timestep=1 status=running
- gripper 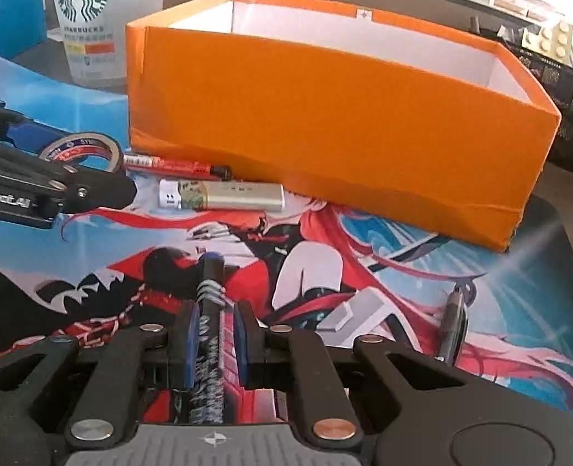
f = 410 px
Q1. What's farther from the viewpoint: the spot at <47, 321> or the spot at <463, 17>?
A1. The spot at <463, 17> is the farther one.

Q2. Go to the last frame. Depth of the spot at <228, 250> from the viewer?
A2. 236mm from the camera.

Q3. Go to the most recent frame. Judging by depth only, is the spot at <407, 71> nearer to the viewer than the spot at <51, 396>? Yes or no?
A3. No.

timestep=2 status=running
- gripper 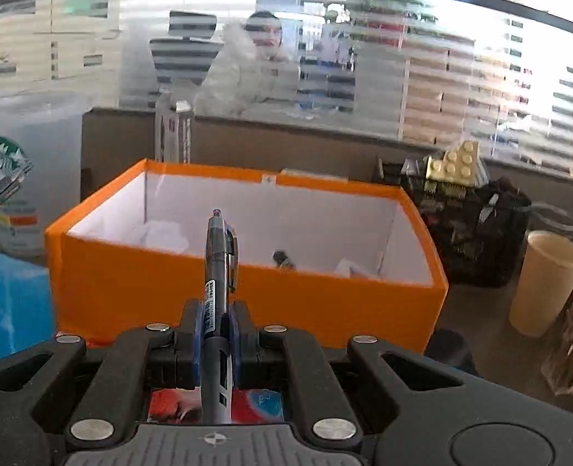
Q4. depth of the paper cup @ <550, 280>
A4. Estimated at 351mm.

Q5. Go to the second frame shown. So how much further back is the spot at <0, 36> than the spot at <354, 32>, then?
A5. My estimate is 80mm.

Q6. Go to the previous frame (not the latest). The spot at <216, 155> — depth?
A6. It's about 277mm away.

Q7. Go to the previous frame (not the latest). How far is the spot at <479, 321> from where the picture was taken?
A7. It's about 215mm away.

